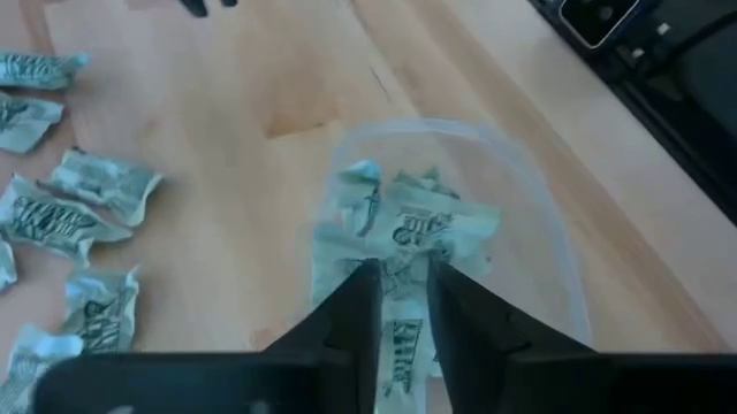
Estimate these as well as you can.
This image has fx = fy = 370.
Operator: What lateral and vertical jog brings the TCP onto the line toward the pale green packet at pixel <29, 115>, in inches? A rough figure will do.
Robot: left: 7, up: 1
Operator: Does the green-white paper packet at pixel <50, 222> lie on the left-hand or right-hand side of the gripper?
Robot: left
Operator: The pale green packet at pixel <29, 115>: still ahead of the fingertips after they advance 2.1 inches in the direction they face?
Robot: Yes
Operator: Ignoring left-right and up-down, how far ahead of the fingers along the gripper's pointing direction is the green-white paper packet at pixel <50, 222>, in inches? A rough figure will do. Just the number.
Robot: 2
